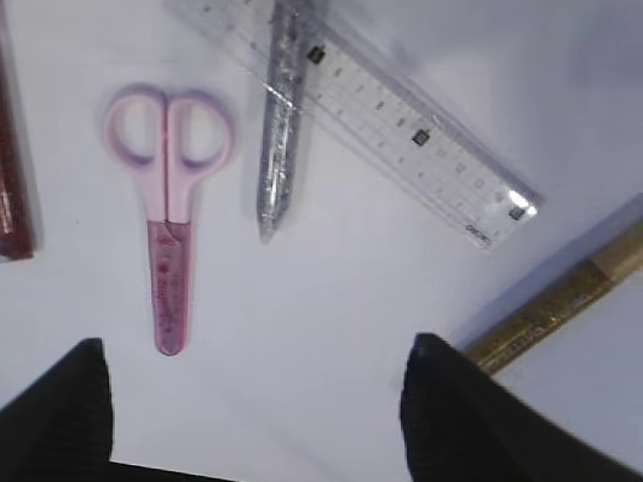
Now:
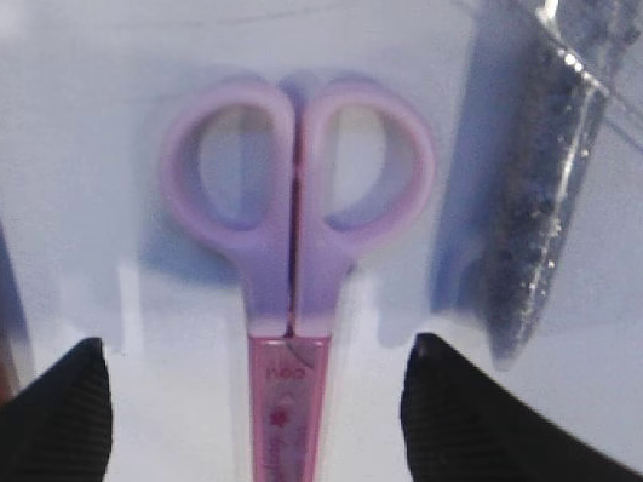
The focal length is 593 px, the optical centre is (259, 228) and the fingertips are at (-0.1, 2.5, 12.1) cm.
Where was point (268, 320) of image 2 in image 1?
[155, 213]
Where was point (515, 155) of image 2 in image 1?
[265, 134]
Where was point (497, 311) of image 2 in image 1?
[260, 211]
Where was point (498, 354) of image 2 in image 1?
[262, 234]
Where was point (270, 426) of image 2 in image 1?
[159, 273]
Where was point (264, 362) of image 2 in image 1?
[154, 235]
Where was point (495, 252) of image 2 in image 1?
[259, 180]
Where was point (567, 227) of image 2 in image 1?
[291, 167]
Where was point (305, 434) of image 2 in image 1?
[178, 279]
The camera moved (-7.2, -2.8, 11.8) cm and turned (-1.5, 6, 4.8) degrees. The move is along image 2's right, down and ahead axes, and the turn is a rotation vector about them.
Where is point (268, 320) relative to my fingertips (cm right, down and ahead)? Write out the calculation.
Match in image 1: (155, 213)
Lens distortion: small
With the camera's turn undone = (155, 213) rotated by (1.5, -6, -4.8) degrees = (88, 209)
Disparity in x = 88 - 268 = -180 px
Pixels from centre = 88 - 259 = -171 px
Depth = (focal length * move right - pixels from centre * move ahead) / disparity = (593 * (-7.2) - (-171) * 11.8) / (-180) = (-4269.6 - (-2017.8)) / (-180) = -2251.8 / (-180) = 12.5 cm
Right of the camera = (x - centre x) * depth / focal length = (268 - 259) * 12.5 / 593 = 0.2 cm
Down from the camera = (y - centre y) * depth / focal length = (320 - 228) * 12.5 / 593 = 1.9 cm
Offset = (right, down, depth) - fingertips = (0.2, 1.9, 12.5) - (-0.1, 2.5, 12.1) = (0.3, -0.6, 0.4) cm
Would the fingertips close on that exact spot? maybe
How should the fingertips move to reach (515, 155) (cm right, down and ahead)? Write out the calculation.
Match in image 1: (265, 134)
Lens distortion: small
With the camera's turn undone = (265, 134) rotated by (1.5, -6, -4.8) degrees = (194, 120)
Disparity in x = 194 - 515 = -321 px
Pixels from centre = 194 - 259 = -65 px
Depth = (focal length * move right - pixels from centre * move ahead) / disparity = (593 * (-7.2) - (-65) * 11.8) / (-321) = (-4269.6 - (-767)) / (-321) = -3502.6 / (-321) = 10.9 cm
Right of the camera = (x - centre x) * depth / focal length = (515 - 259) * 10.9 / 593 = 4.7 cm
Down from the camera = (y - centre y) * depth / focal length = (155 - 228) * 10.9 / 593 = -1.3 cm
Offset = (right, down, depth) - fingertips = (4.7, -1.3, 10.9) - (-0.1, 2.5, 12.1) = (4.8, -3.8, -1.2) cm
Would the fingertips close on that exact spot? no
